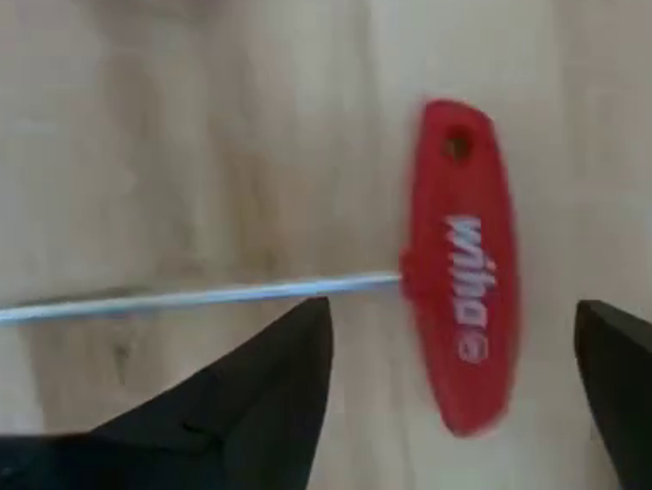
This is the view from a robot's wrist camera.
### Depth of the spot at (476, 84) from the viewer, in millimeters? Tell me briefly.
About 127 millimeters from the camera.

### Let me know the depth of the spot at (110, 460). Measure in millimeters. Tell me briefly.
Its depth is about 42 millimeters.

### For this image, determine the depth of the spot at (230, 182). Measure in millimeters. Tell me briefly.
Maybe 129 millimeters.

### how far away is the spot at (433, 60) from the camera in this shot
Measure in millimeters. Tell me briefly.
126 millimeters or so.

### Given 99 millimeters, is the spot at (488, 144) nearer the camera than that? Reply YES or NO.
NO

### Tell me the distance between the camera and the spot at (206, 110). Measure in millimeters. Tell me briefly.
I'd say 127 millimeters.

